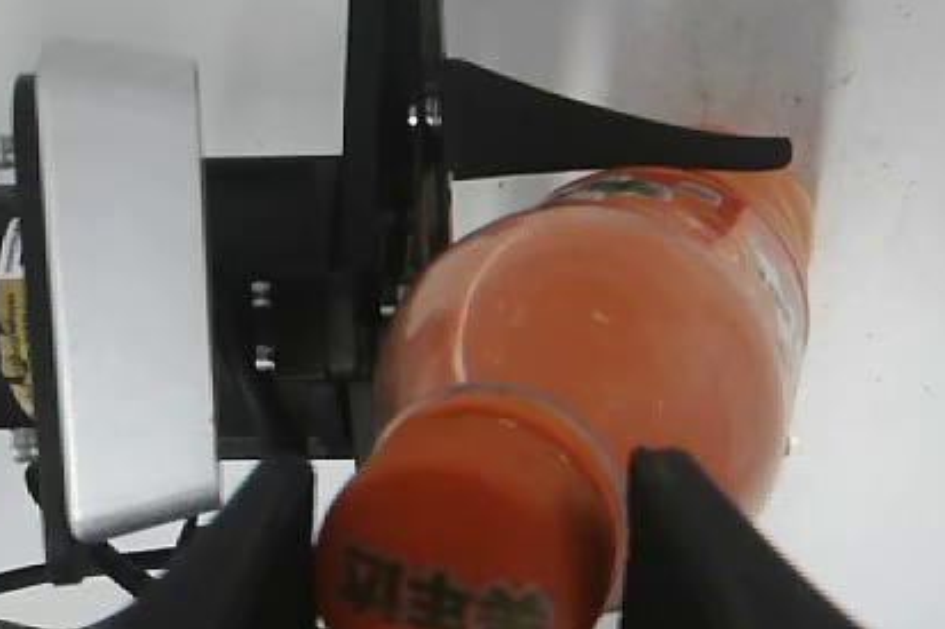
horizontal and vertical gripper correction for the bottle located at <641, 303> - Right 22 millimeters, up 14 millimeters
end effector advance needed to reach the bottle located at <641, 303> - 30 millimeters
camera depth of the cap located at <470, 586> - 106 millimeters
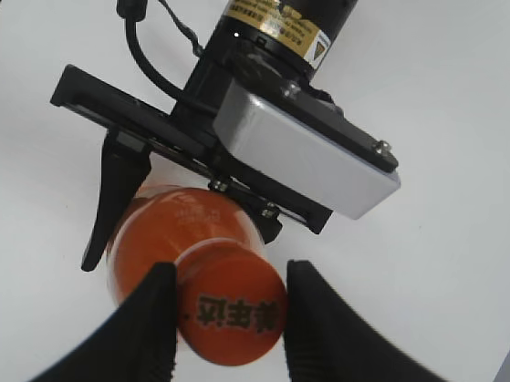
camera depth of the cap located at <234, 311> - 109 millimeters
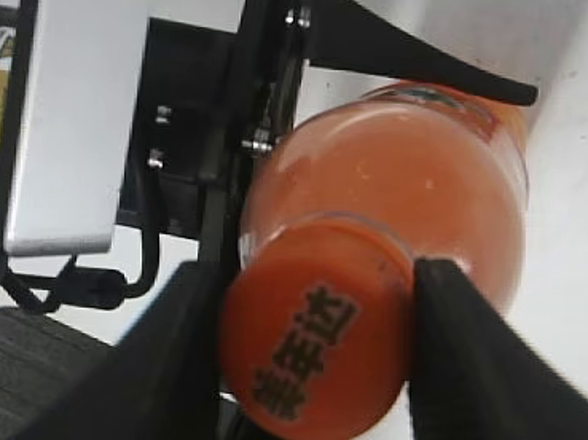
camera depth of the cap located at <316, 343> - 105 millimeters
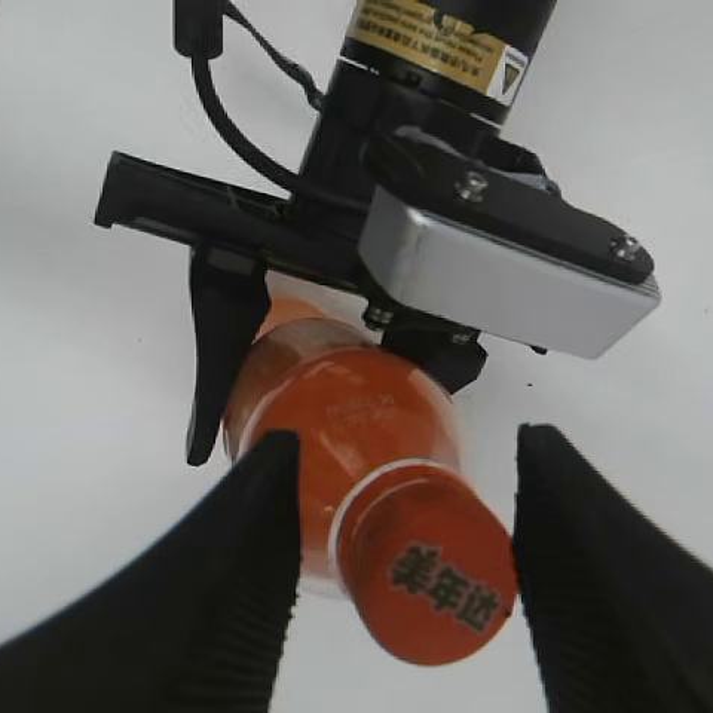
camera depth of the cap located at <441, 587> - 122 millimeters
